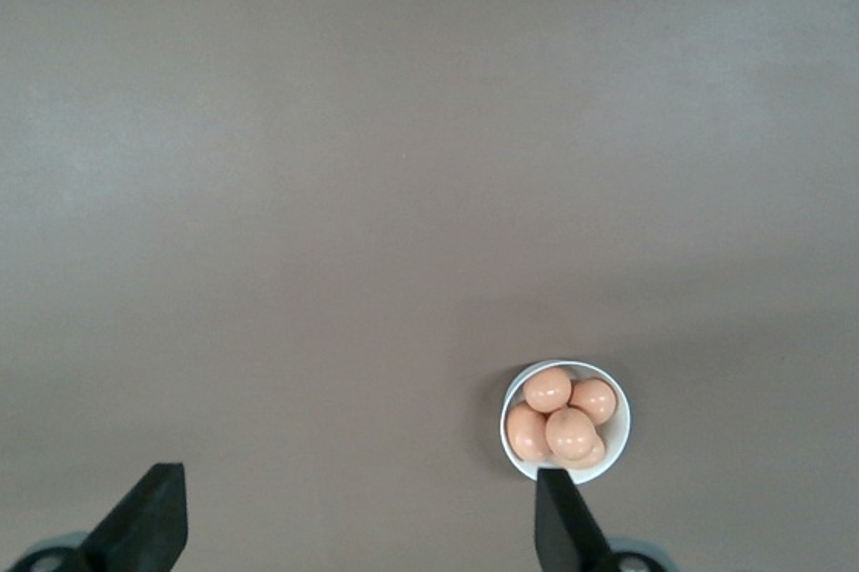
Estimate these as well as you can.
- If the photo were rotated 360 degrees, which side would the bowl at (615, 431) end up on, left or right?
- right
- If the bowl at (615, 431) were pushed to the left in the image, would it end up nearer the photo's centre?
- yes
